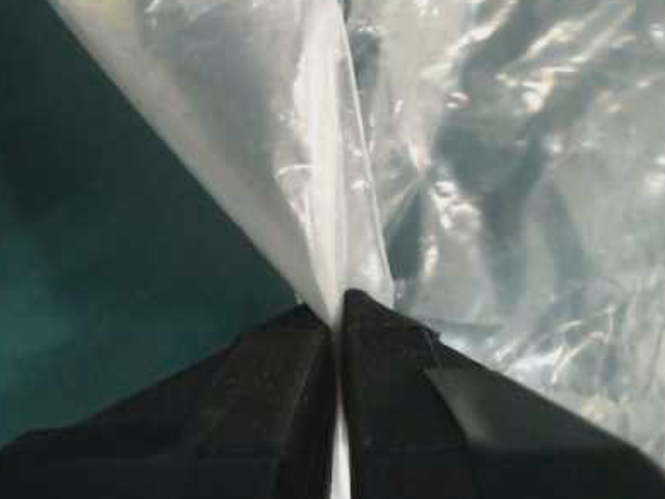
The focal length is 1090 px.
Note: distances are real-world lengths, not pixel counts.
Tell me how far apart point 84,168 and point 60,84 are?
0.010m

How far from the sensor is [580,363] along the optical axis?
0.608ft

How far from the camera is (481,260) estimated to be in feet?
0.585

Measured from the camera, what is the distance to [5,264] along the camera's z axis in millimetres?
130

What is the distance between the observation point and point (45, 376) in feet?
0.439

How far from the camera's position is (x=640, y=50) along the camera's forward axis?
0.190 metres

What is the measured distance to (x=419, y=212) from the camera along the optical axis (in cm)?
17.5

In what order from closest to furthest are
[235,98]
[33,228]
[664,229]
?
[33,228], [235,98], [664,229]

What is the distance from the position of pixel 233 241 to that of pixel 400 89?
0.037 meters

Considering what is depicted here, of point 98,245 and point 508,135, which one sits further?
point 508,135

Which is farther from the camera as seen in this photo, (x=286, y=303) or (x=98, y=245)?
(x=286, y=303)

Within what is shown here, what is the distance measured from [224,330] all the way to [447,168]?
5.0 centimetres

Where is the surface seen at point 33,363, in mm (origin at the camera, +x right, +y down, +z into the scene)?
(-36, 14, 133)

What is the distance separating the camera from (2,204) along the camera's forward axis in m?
0.129

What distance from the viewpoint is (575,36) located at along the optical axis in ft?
0.607

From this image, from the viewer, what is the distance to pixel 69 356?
0.135 meters

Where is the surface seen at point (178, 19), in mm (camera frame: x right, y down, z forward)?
(-22, -33, 158)

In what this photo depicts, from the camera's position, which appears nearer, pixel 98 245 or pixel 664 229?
pixel 98 245

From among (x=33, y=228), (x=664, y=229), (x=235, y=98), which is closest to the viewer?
(x=33, y=228)

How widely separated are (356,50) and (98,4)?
3.9 cm

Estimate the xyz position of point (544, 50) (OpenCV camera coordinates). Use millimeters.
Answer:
(36, -34, 183)

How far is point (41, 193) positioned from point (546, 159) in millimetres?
88
